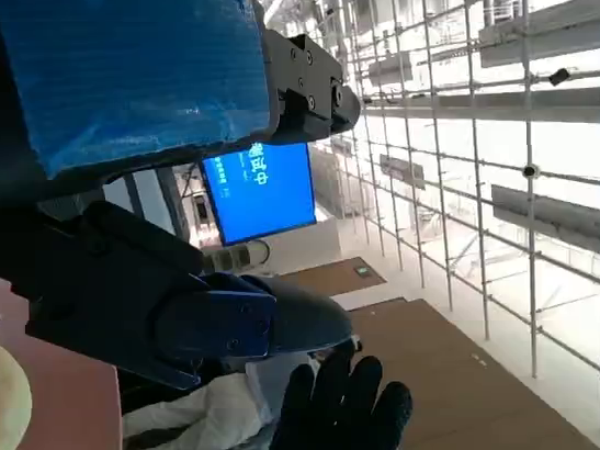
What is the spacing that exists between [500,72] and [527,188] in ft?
2.582

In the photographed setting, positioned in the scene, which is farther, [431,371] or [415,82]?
[415,82]

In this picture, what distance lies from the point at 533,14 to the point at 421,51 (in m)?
1.269

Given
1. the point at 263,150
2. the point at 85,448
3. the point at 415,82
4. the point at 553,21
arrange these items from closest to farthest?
the point at 85,448 → the point at 263,150 → the point at 553,21 → the point at 415,82

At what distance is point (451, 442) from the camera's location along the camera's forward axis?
234.3 cm

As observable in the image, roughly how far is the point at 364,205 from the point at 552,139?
2.851 m

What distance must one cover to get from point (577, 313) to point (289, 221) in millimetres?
2326

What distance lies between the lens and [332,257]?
547.3 centimetres

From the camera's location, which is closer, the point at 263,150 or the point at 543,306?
the point at 263,150

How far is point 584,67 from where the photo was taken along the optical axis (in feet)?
7.579

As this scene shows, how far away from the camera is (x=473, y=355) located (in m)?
3.020

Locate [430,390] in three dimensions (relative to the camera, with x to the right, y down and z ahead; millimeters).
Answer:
(817, 1036, 2748)

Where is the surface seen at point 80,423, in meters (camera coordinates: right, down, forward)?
(-0.157, 0.142, 0.301)

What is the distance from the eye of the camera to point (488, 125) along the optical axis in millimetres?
3174

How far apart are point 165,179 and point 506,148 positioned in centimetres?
262.6

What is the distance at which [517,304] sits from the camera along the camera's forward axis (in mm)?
3363

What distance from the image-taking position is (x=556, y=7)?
2.334 metres

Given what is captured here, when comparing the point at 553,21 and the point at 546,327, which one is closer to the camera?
the point at 553,21

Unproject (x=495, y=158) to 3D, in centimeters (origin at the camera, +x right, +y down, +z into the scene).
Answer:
(142.4, -48.7, 319.3)

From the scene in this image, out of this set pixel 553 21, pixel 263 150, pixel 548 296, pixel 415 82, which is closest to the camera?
pixel 263 150

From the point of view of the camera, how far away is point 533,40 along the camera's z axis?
2530 millimetres

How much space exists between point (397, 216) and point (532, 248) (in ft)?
6.253

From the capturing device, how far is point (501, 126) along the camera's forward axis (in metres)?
3.037
